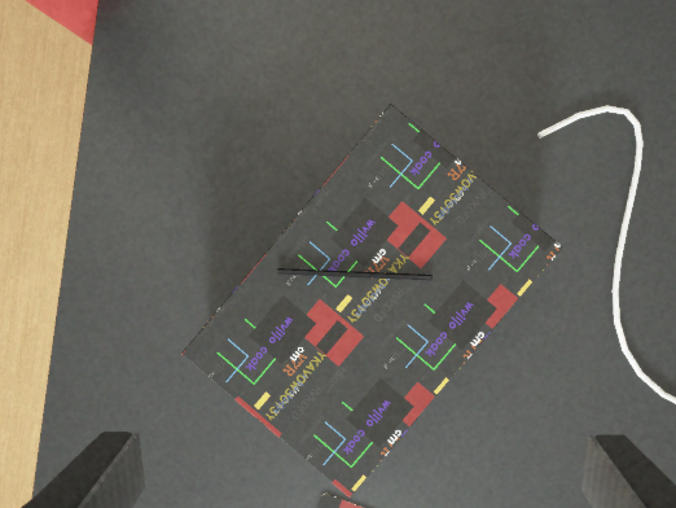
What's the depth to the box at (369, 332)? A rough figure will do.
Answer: 0.26 meters
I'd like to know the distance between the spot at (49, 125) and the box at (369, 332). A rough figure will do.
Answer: 1.36 meters
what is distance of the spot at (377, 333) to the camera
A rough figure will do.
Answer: 0.26 meters
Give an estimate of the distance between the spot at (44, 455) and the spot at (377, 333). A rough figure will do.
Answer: 0.23 meters
